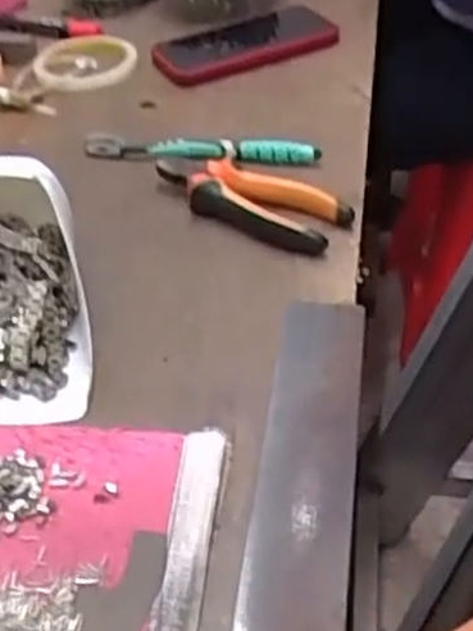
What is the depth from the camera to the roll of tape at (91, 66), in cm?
86.1
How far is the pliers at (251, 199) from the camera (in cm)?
65.0
